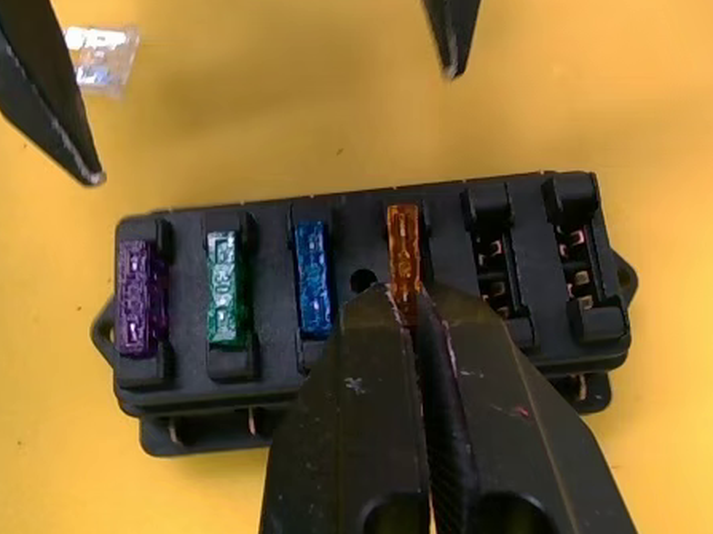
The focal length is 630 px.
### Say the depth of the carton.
no carton visible

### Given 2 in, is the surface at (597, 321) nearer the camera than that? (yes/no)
no

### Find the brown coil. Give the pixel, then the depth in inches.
not visible

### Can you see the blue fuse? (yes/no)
yes

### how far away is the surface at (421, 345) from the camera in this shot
about 3 in

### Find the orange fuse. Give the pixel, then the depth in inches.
(404, 241), 4 in

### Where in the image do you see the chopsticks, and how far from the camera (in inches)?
not visible

